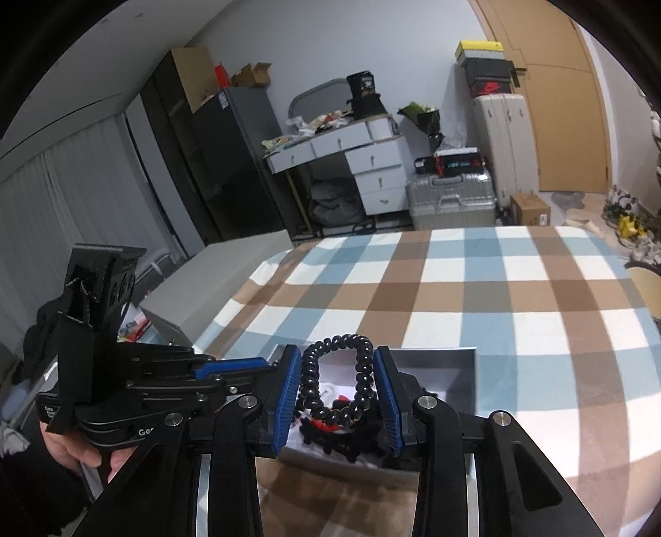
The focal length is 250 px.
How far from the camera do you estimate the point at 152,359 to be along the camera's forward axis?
0.500 ft

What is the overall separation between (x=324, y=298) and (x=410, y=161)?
1512 mm

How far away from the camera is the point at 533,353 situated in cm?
19.1

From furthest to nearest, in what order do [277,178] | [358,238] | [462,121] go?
[277,178]
[462,121]
[358,238]

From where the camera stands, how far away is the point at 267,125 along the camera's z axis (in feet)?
5.791

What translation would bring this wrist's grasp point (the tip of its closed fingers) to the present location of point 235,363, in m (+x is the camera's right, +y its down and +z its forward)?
(-0.077, 0.021, 0.044)

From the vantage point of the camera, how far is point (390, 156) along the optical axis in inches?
53.75

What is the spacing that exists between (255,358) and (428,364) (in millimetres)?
137

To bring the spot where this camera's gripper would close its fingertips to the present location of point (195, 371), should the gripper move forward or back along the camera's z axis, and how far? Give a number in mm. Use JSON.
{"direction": "forward", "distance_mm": 33}

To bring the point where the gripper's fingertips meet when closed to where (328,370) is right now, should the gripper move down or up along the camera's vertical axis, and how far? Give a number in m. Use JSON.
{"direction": "down", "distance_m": 0.043}

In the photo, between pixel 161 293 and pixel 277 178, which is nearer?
pixel 161 293

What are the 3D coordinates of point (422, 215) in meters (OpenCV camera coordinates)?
(0.448, -0.377, 1.249)

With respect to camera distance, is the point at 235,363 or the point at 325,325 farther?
the point at 325,325

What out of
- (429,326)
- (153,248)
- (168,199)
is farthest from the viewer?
(153,248)

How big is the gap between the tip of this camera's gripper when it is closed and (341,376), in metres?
0.117

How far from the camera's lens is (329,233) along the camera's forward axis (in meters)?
1.920

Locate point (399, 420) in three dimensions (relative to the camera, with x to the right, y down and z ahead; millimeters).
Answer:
(20, 43, 73)

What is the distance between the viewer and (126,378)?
4.78 inches

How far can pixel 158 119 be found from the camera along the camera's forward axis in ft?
5.753

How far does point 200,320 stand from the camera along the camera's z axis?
0.431 meters

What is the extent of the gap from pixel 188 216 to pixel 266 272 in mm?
2593

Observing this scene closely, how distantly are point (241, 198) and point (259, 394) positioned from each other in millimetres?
2202

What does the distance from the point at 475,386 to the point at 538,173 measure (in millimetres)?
2057

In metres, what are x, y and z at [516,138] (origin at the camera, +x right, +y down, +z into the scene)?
(0.952, -0.790, 0.928)

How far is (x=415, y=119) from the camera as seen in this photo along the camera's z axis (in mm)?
1341

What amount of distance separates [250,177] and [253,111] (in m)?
0.577
